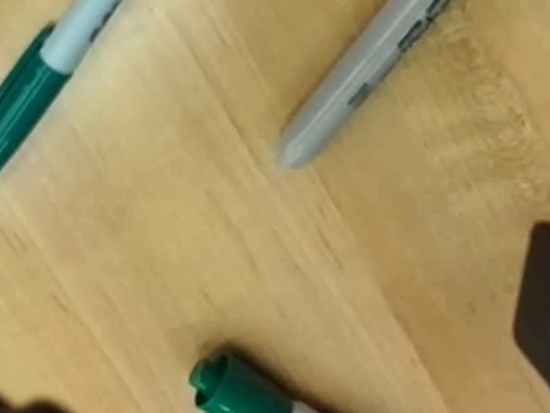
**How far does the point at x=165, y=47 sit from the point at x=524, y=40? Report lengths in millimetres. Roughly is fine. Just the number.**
88

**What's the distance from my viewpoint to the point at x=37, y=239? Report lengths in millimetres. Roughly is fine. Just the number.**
288

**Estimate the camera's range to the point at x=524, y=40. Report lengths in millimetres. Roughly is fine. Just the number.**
258

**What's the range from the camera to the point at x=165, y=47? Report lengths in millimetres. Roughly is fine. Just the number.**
260

